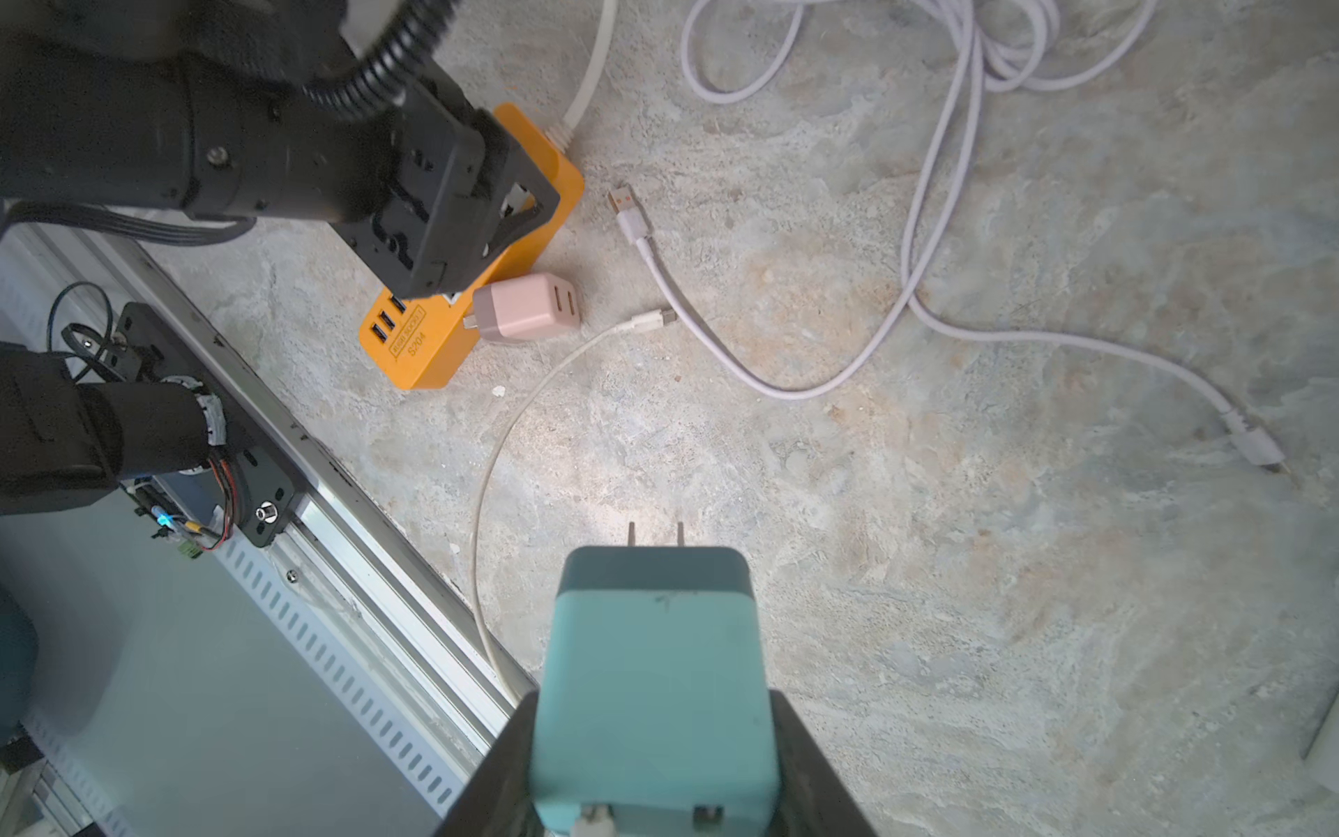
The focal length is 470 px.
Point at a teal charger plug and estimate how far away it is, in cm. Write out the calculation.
Location: (651, 651)
Endpoints: (538, 691), (768, 691)
Size in pixels = 768 - 538 = 230 px
Real size ≈ 3.8 cm
Distance from the camera = focal length · real size / size in pixels = 470 · 3.8 / 230 = 7.8 cm
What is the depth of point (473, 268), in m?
0.220
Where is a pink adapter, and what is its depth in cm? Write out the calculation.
Location: (526, 307)
Endpoints: (473, 317), (581, 299)
Size in pixels = √((581 - 473)² + (317 - 299)²) = 109 px
Real size ≈ 6.2 cm
Distance from the camera = focal length · real size / size in pixels = 470 · 6.2 / 109 = 26.7 cm
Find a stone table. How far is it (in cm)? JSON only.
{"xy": [1015, 581], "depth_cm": 24.2}
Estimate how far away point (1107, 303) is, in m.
0.218
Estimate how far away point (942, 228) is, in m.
0.230
